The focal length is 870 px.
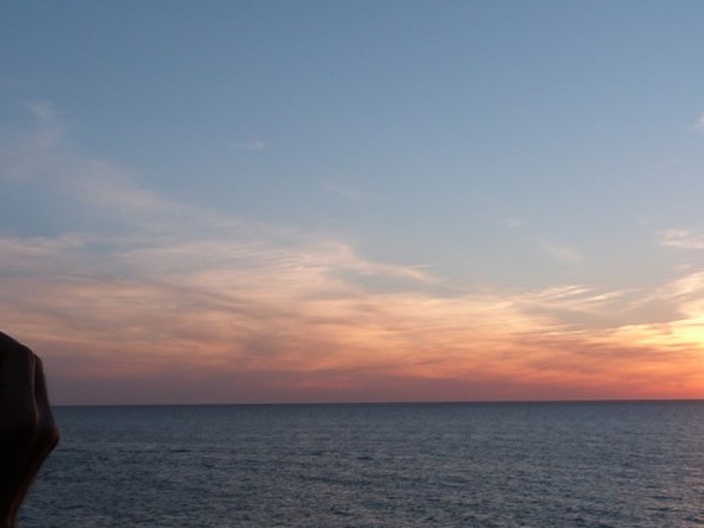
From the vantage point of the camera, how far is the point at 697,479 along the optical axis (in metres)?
49.2

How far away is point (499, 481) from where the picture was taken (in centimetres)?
4731

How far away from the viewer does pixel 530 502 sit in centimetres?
3766

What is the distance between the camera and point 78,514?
31.5 metres

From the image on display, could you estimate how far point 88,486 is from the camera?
136 ft

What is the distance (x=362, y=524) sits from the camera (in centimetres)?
3065

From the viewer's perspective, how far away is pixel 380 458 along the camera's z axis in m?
64.7

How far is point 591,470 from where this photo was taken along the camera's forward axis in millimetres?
54615
